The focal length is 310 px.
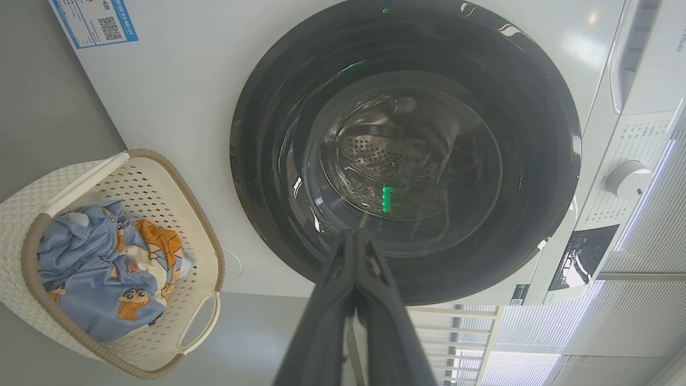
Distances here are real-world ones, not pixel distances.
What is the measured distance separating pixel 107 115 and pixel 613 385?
340.7 cm

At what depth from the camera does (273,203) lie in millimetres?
477

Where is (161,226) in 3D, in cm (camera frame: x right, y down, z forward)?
(-30.1, 5.6, 53.1)

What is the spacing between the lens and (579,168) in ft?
1.183

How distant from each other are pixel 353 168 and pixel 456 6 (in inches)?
11.23

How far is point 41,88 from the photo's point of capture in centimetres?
41.2

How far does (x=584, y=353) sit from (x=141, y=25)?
9.435ft

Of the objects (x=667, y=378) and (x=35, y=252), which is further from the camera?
(x=667, y=378)

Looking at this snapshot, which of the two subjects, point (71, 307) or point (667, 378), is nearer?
point (71, 307)

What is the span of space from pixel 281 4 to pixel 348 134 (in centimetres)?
19.9

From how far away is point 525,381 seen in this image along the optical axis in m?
2.331

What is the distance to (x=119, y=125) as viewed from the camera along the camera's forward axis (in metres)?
0.489

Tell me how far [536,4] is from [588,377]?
2992 mm

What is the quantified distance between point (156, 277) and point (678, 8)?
732 mm

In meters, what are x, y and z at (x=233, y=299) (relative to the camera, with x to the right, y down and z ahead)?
(-0.297, 0.289, 0.865)

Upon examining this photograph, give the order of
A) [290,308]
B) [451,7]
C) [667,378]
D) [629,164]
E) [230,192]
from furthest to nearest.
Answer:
[667,378] → [290,308] → [230,192] → [629,164] → [451,7]

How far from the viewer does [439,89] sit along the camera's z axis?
367 millimetres

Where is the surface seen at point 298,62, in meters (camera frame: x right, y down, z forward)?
(-0.050, -0.147, 0.346)

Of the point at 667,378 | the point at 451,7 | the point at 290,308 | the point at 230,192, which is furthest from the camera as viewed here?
the point at 667,378

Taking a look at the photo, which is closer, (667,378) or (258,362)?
(258,362)

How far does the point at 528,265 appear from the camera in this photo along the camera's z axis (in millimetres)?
505

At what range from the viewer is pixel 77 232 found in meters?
0.406

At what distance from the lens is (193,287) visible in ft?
1.816
